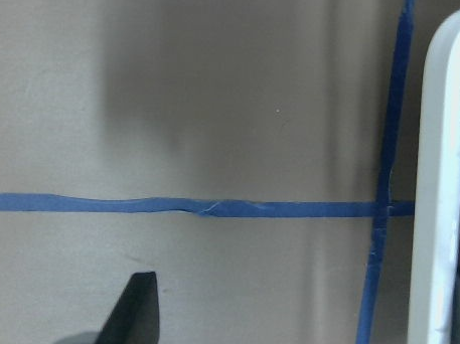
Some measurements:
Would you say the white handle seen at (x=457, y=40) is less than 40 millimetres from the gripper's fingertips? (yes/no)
no

